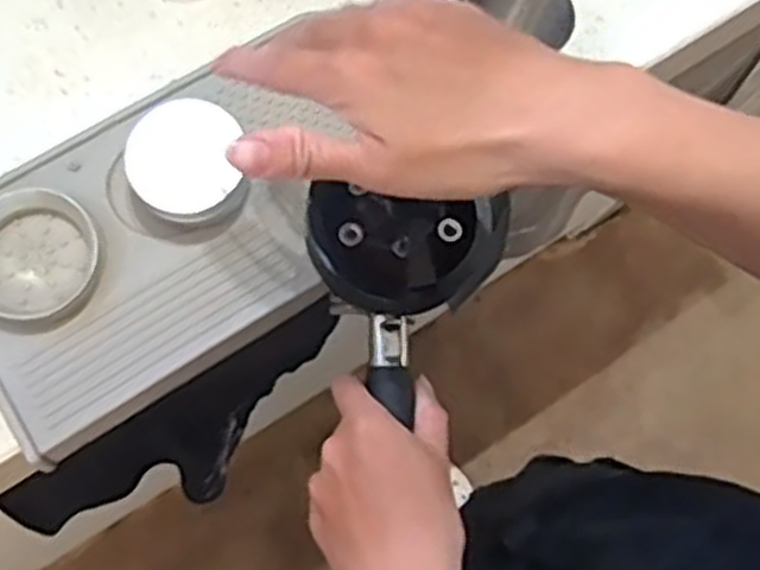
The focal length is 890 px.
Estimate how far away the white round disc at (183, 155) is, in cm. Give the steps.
Edge pixels: (183, 98), (183, 225)
True span ≈ 6.8 cm
Span in pixels = 225 - 98 = 127 px
Distance from the camera = focal length * true span / span in pixels = 890 * 6.8 / 127 = 47.7 cm
